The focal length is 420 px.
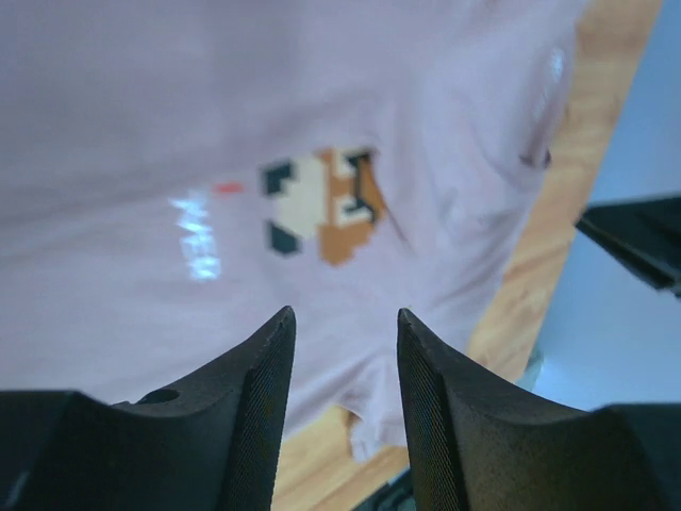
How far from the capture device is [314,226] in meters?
0.257

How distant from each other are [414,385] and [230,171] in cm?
14.5

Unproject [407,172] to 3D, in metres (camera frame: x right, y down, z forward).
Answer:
(0.040, -0.058, 0.280)

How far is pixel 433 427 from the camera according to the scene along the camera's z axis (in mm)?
83

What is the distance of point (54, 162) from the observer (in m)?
0.157

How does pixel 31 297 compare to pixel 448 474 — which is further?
pixel 31 297

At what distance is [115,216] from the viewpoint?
0.179 meters

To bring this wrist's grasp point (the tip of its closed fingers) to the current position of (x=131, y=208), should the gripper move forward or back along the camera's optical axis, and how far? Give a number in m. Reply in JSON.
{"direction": "forward", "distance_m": 0.033}

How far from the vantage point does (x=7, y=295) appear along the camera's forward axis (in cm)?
16.7

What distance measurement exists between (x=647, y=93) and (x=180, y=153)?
22.10 inches

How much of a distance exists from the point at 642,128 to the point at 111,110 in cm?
59.0

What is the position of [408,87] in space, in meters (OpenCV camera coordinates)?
(0.036, -0.102, 0.247)

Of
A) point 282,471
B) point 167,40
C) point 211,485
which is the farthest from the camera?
point 282,471

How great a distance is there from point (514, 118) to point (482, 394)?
32.0 cm

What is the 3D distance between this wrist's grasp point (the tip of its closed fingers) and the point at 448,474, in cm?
8.2

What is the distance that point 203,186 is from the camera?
0.198 metres

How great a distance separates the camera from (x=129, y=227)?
18.5 cm

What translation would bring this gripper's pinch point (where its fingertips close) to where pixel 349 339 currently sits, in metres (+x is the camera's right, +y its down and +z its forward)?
(0.003, 0.044, 0.187)

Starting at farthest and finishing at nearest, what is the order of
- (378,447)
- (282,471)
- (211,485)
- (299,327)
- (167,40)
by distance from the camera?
(378,447), (282,471), (299,327), (167,40), (211,485)

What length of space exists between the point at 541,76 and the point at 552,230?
22.9 centimetres

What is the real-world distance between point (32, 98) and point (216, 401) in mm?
144

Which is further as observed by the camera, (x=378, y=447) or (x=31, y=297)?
(x=378, y=447)

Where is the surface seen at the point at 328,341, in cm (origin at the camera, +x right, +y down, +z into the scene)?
(-1.5, 6.3, 31.9)

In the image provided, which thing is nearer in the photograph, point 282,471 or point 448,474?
point 448,474

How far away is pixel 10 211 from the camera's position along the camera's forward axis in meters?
0.155

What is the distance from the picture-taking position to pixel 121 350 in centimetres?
21.0

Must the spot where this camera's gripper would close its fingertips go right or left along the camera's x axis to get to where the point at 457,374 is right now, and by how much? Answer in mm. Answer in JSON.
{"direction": "right", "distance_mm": 24}
